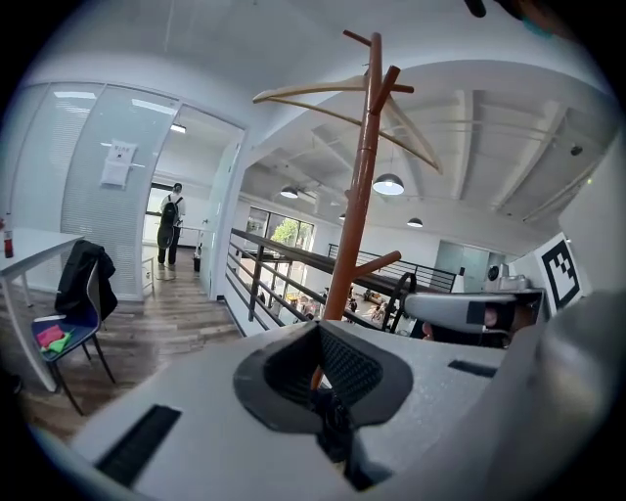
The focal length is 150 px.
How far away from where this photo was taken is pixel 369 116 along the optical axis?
0.629 feet

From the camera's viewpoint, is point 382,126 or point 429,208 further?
point 429,208

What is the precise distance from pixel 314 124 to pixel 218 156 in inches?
128.91

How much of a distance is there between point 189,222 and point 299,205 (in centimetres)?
365.8

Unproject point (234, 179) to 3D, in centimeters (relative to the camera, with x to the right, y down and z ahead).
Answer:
(-100.4, -88.5, 163.5)

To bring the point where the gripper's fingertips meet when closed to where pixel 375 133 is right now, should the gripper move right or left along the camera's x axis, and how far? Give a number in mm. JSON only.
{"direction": "right", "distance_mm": 93}

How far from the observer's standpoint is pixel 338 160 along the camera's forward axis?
3626 mm

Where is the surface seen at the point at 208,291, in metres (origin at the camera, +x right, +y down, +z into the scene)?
(-1.465, 0.584, 1.772)

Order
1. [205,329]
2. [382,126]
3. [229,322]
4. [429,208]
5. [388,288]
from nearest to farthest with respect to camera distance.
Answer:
[388,288]
[205,329]
[229,322]
[382,126]
[429,208]

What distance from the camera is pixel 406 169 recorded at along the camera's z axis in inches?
131.07

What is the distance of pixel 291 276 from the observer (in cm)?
636.6

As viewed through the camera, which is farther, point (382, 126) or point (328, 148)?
point (328, 148)

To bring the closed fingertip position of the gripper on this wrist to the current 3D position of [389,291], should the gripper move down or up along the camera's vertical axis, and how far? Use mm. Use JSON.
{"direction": "down", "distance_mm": 112}

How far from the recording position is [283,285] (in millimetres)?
6189

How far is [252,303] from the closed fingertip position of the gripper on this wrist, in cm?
152.3

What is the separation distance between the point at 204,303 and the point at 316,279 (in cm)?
472.1

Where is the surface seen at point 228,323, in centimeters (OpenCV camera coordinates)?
(-94.0, 81.7, 139.6)

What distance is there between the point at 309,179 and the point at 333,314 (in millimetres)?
5384

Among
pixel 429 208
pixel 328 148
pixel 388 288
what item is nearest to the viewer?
pixel 388 288

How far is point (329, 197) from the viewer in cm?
538.6

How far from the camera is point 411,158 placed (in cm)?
283.2

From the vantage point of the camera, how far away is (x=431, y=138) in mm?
2135

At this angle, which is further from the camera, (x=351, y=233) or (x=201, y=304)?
(x=201, y=304)

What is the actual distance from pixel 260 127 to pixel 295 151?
201.4 centimetres

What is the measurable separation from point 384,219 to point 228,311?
5.68m

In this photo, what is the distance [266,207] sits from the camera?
4987mm

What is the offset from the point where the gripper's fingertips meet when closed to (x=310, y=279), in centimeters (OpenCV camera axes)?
(-14.0, 120.7, 599.4)
